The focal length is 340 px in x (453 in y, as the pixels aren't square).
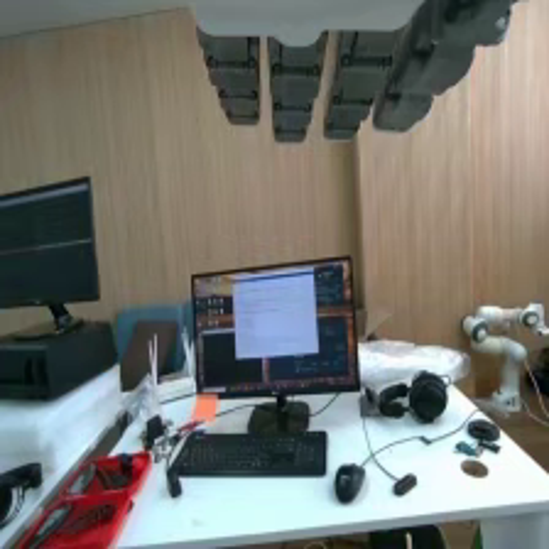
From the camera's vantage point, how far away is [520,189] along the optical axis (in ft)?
8.513

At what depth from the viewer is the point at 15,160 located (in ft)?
8.945

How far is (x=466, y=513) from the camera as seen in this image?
716 mm

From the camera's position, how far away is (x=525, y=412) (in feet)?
8.019

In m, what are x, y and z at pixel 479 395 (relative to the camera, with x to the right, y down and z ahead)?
(1.618, 0.742, 2.678)

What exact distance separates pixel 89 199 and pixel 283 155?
177.5 centimetres

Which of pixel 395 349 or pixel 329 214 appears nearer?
pixel 395 349

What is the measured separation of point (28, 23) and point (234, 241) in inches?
79.52

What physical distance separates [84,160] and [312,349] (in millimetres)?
2522

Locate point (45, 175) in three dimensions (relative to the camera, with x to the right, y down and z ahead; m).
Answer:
(-1.907, -0.607, 2.730)

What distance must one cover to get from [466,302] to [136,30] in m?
3.074

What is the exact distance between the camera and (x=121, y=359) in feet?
7.768

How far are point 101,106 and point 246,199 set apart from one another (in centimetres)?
130.4

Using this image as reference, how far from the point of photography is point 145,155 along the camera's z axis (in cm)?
271.5

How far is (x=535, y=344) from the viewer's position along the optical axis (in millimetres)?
2690

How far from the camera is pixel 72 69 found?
105.98 inches

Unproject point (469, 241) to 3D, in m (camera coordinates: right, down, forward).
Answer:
(1.466, -0.185, 2.556)

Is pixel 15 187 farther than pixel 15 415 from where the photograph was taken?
Yes

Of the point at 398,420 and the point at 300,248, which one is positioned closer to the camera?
the point at 398,420

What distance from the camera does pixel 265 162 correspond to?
271.1 centimetres

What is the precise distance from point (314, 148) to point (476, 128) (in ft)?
4.094

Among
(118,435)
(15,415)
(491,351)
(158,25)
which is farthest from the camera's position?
(158,25)

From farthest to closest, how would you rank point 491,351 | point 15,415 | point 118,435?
point 491,351
point 118,435
point 15,415
